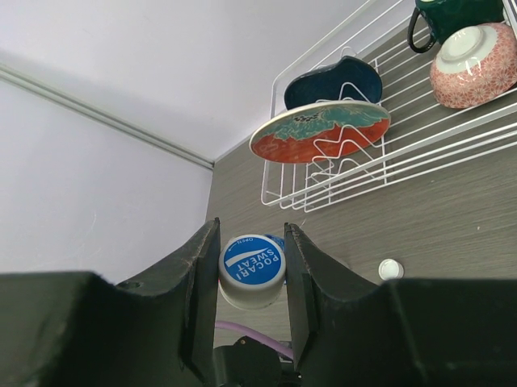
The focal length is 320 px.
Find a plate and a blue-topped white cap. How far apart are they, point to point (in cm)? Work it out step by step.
Plate: at (304, 133), depth ≈ 51.2 cm
Blue-topped white cap: at (252, 260), depth ≈ 13.3 cm
Offset in the image plane ≈ 14.5 cm
Depth offset = 51.2 - 13.3 = 37.9 cm
Straight-line distance = √(offset in the image plane² + depth offset²) = √(14.5² + 37.9²) = 40.6 cm
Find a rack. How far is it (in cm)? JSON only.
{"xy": [442, 144], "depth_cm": 44.7}
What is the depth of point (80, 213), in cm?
83.6
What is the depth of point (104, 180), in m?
0.90
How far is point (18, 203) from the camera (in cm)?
75.6
